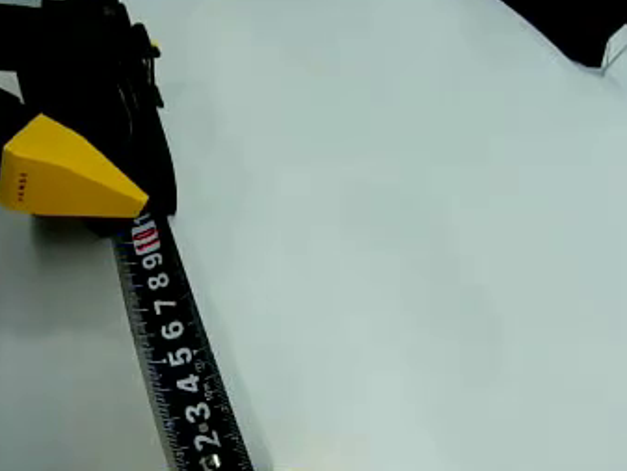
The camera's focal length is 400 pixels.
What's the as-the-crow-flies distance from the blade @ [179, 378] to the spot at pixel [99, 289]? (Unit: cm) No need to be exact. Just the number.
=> 6
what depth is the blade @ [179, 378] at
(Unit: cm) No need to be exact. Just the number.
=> 10
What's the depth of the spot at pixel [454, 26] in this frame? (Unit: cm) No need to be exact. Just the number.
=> 29
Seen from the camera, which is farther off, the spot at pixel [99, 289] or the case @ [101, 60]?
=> spot at pixel [99, 289]
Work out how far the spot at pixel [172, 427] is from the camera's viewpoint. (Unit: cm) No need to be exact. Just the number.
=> 10
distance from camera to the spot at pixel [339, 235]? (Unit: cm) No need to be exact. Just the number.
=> 17
